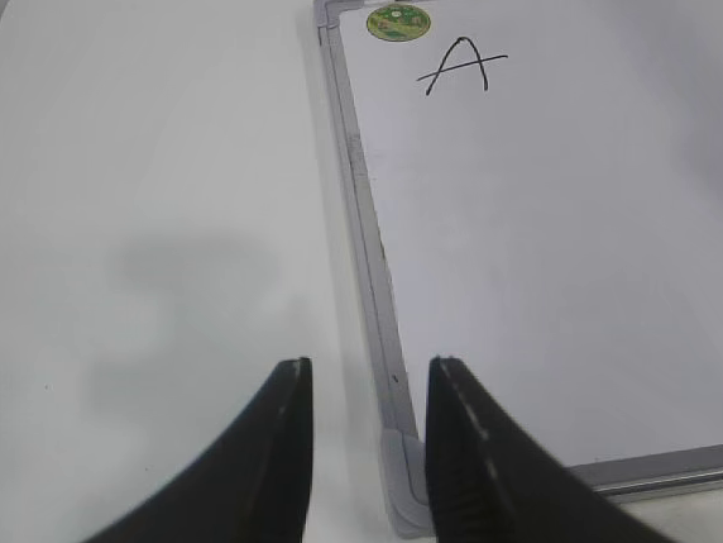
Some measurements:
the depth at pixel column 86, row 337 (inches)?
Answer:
14.6 inches
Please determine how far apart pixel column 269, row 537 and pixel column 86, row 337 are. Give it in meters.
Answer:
0.331 meters
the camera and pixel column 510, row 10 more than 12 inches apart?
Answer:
yes
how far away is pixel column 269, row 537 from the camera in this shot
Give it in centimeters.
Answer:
7.5 centimeters
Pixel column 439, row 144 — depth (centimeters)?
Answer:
44.2 centimeters
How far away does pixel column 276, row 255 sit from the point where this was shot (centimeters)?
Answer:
40.2 centimeters
